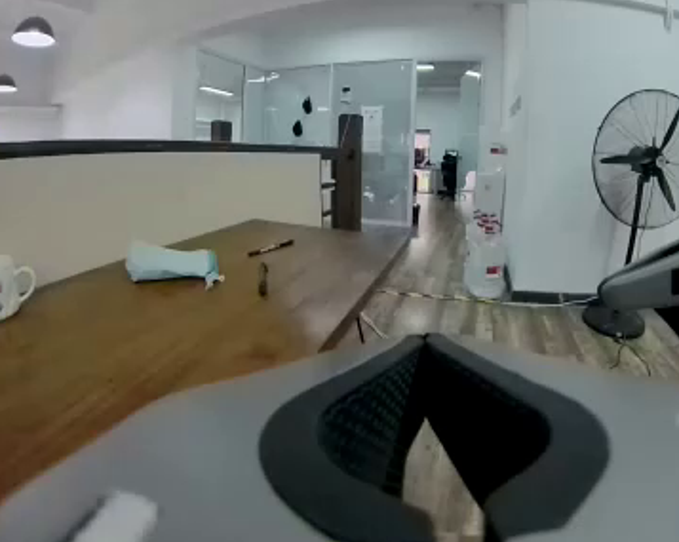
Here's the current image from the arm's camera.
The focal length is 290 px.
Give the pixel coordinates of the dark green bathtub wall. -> no dark green bathtub wall in view
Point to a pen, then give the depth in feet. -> (261, 278), 2 feet
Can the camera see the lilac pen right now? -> no
